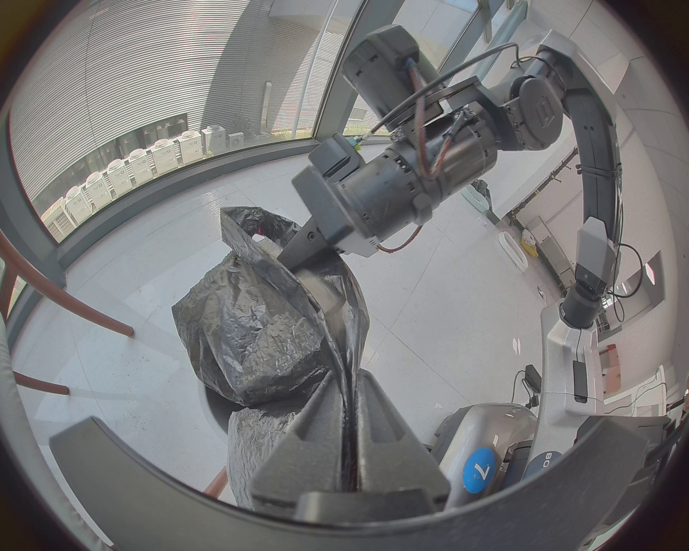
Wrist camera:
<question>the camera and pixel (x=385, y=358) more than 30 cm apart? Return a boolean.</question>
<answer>true</answer>
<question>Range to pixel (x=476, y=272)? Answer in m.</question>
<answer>0.992 m</answer>
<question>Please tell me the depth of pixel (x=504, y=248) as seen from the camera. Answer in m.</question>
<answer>1.433 m</answer>
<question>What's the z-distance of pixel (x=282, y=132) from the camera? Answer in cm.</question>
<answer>82.3 cm</answer>
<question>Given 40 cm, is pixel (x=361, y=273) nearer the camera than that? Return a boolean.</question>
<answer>false</answer>
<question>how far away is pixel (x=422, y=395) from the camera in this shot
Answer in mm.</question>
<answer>516 mm</answer>
